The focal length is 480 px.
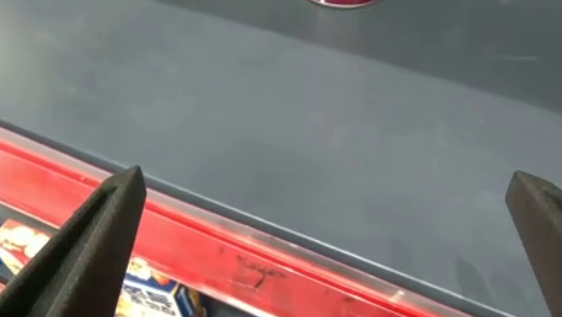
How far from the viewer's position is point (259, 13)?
1.223 feet

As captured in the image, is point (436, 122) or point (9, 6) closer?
point (436, 122)

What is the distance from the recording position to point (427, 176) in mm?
275

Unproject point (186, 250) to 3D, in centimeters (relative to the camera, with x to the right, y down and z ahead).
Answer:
(-5.5, 5.4, 27.8)

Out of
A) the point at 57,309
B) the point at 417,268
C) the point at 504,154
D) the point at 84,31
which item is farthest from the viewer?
the point at 84,31

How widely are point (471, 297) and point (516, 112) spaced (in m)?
0.146

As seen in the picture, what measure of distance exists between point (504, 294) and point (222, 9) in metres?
0.280

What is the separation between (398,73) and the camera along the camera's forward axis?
33.3cm

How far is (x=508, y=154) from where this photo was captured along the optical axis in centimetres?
28.7

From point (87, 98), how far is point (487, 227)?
25.2 cm

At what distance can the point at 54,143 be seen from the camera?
285 mm

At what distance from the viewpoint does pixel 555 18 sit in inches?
14.98

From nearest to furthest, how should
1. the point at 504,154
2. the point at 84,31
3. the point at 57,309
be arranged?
the point at 57,309, the point at 504,154, the point at 84,31

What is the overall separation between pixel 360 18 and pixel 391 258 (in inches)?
8.19

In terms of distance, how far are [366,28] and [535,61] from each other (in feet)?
0.409

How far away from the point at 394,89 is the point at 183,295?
13.41 inches

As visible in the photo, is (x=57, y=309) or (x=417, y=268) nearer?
(x=57, y=309)

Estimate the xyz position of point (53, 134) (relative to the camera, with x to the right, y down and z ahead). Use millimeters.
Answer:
(-135, -14, 288)

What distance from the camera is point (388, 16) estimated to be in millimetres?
375

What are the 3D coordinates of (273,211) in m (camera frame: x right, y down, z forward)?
(-0.004, 0.029, 0.256)

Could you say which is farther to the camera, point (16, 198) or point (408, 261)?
point (16, 198)

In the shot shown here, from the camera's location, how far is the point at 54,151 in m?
0.287

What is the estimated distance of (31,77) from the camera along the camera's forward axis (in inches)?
12.61
